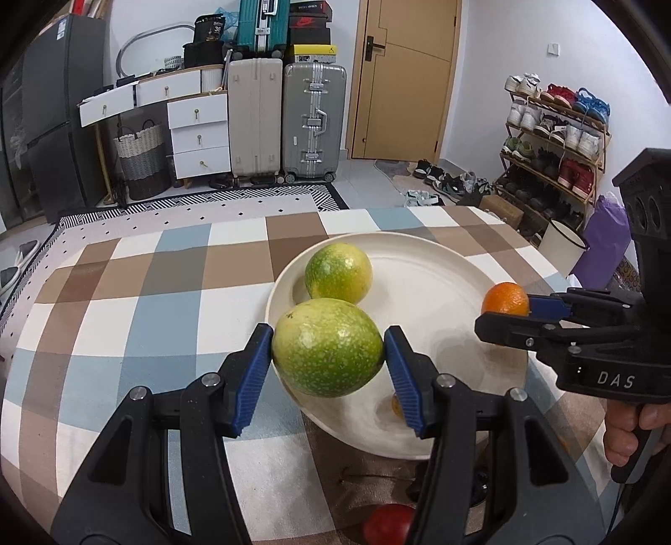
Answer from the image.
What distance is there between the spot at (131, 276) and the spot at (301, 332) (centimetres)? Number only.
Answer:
30
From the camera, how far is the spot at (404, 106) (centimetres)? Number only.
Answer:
222
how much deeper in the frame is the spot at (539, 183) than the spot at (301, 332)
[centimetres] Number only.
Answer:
135
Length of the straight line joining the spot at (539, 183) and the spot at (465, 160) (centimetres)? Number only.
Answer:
106
